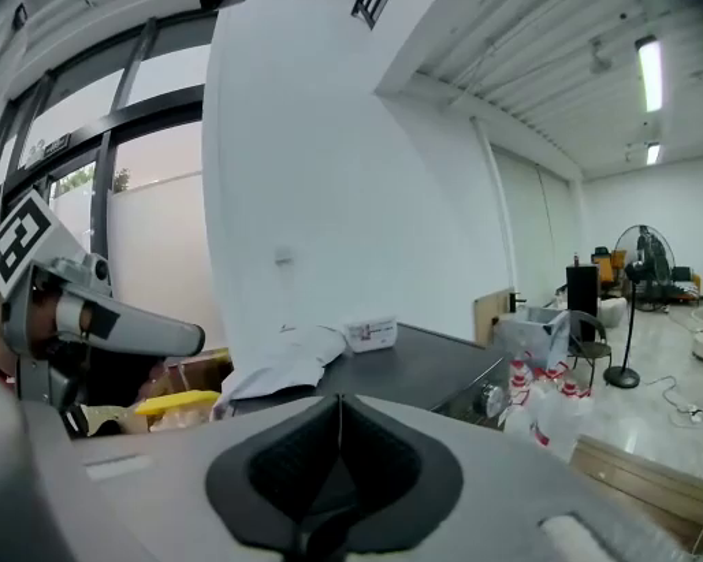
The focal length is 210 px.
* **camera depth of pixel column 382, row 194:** 1.24 meters
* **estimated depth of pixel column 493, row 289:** 1.60 meters
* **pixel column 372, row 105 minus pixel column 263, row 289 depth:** 0.24 meters
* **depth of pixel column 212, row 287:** 1.18 meters
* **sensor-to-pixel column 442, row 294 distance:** 1.39 meters
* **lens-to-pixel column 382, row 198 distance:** 1.24 meters
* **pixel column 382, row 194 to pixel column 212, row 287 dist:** 1.23 meters
